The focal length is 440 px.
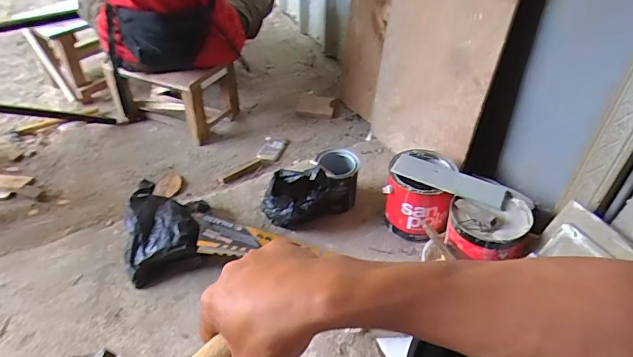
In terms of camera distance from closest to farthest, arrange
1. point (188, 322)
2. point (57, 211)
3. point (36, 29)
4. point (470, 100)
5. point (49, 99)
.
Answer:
point (188, 322), point (470, 100), point (57, 211), point (36, 29), point (49, 99)

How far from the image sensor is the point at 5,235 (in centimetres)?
108.9

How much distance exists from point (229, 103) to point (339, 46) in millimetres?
480

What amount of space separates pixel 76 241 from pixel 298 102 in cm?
77.4

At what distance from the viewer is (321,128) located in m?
1.400

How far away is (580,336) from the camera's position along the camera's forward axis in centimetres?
25.8

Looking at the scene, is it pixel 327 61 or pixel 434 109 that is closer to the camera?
pixel 434 109

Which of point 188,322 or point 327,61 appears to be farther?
point 327,61

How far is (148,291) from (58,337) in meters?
0.174

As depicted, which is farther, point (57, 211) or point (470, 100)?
point (57, 211)

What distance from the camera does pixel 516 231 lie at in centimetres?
83.2

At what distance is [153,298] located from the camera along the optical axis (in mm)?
906

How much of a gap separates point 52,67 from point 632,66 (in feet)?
5.217

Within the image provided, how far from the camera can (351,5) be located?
1.349 metres

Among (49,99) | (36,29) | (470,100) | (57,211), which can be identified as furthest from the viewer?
(49,99)

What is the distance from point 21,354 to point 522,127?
47.00 inches

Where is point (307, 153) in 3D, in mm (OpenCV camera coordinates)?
(-27, -76, 1336)

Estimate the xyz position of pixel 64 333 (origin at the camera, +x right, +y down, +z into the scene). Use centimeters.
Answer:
(-48.2, 29.7, 83.9)

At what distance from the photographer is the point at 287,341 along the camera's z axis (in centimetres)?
26.9

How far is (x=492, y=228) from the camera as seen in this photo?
845mm

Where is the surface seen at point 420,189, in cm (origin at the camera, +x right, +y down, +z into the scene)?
(22.0, 2.3, 92.8)

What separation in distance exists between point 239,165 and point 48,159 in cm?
57.3

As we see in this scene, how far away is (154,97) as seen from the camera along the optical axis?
4.854 ft
